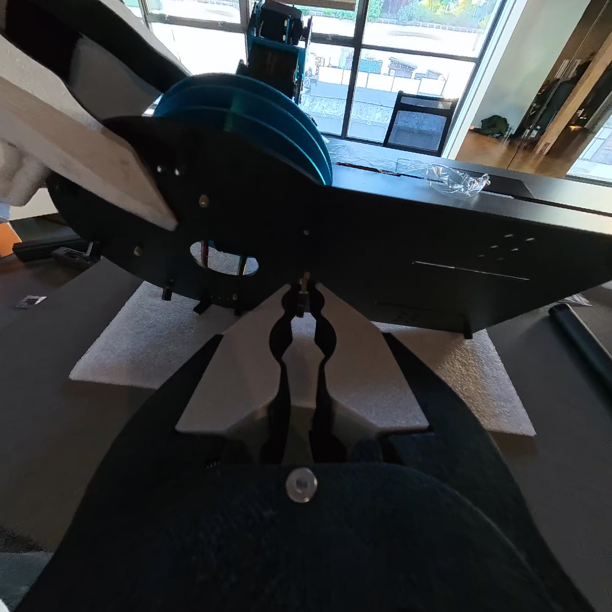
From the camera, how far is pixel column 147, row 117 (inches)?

3.2 inches

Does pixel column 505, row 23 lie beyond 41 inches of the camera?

Yes

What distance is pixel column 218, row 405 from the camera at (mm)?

70 millimeters

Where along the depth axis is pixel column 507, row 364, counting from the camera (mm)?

209 millimeters

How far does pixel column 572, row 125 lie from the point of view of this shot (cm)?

252.4 centimeters

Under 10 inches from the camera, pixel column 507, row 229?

Yes

